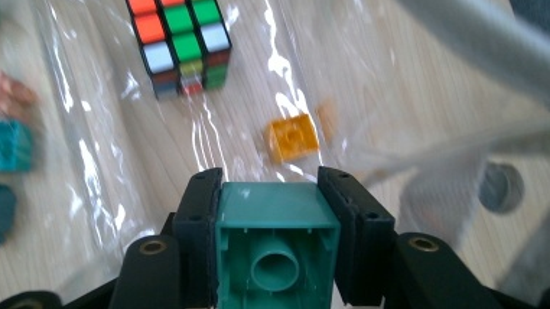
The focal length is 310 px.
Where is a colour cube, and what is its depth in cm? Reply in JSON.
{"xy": [179, 41], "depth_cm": 19.2}
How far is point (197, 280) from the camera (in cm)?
7.6
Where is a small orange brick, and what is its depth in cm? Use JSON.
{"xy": [292, 136], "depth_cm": 24.1}
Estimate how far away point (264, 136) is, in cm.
25.4
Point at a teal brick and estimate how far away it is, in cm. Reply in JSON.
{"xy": [275, 250], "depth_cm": 8.5}
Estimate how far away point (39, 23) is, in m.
0.237
